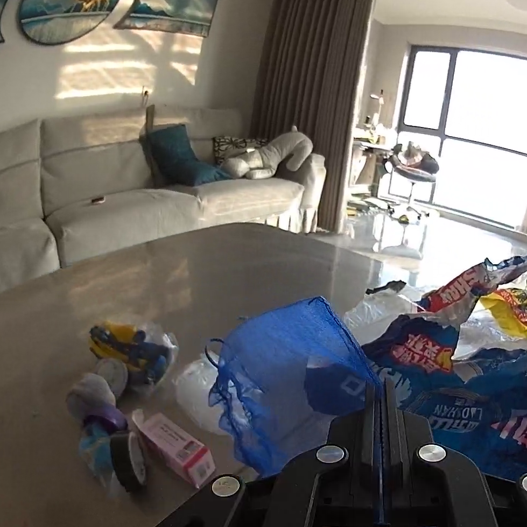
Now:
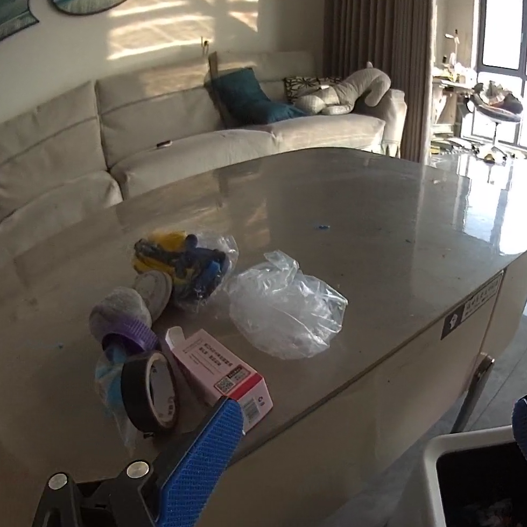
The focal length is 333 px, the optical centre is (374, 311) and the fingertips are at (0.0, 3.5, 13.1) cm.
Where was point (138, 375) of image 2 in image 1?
[123, 448]
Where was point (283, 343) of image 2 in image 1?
[219, 424]
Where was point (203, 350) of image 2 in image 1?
[163, 429]
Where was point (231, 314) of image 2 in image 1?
[177, 399]
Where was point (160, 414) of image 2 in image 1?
[138, 475]
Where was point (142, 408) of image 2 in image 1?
[127, 471]
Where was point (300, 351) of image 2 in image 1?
[233, 430]
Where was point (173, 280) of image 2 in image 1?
[128, 368]
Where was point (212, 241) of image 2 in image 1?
[158, 337]
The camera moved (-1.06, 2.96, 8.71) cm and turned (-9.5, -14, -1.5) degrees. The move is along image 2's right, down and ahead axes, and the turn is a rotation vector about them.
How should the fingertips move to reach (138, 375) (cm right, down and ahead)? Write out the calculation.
In image 1: (123, 448)
Lens distortion: too large to triangulate
Depth: about 14.5 cm
Right of the camera: about -12.9 cm
Down from the camera: about 3.5 cm
From the fingertips = (right, down, depth) - fingertips = (-12.9, 3.5, 14.5) - (0.0, 3.5, 13.1) = (-12.9, 0.0, 1.4) cm
Would the fingertips close on that exact spot? no
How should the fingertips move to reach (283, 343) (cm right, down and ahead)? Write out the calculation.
In image 1: (219, 424)
Lens distortion: too large to triangulate
Depth: about 21.1 cm
Right of the camera: about -6.0 cm
Down from the camera: about 2.1 cm
From the fingertips = (right, down, depth) - fingertips = (-6.0, 2.1, 21.1) - (0.0, 3.5, 13.1) = (-6.0, -1.4, 8.0) cm
Would the fingertips close on that exact spot? no
